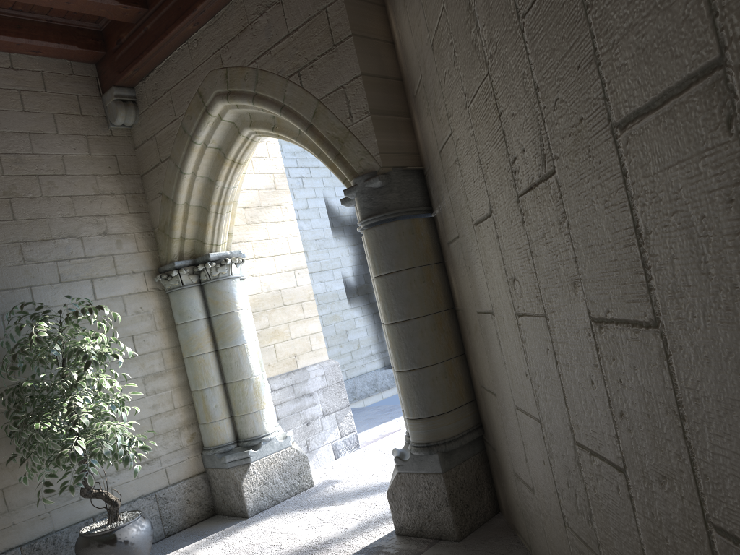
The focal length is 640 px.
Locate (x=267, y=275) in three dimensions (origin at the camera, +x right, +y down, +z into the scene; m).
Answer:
(-0.81, -0.25, 5.05)

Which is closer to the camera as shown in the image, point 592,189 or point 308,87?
point 592,189

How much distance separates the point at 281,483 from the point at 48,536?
1.42 m

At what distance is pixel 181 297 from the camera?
14.1 feet

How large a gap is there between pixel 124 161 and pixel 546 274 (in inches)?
140

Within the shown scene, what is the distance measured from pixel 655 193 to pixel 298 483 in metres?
3.83

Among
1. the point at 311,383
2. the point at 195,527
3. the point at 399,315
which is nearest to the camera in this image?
the point at 399,315

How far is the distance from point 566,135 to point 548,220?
0.26 m

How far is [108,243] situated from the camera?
417 centimetres

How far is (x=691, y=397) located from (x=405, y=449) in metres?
2.39

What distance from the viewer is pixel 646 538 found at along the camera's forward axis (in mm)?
1365

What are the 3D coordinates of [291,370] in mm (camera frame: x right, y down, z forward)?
(-621, 499, 5067)

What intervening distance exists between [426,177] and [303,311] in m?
2.39

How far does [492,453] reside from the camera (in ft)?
10.0

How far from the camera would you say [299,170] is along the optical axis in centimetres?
811

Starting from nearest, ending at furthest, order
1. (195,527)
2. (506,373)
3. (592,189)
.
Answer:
(592,189)
(506,373)
(195,527)

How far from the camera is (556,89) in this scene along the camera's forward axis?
129 centimetres

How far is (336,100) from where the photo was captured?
10.1 feet

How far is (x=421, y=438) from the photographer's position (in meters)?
3.01

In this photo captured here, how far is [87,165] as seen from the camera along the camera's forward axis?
13.6 feet

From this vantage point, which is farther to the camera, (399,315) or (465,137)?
(399,315)

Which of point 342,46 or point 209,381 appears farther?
point 209,381

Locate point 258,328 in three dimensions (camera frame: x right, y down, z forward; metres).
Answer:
(-0.86, 0.16, 4.90)
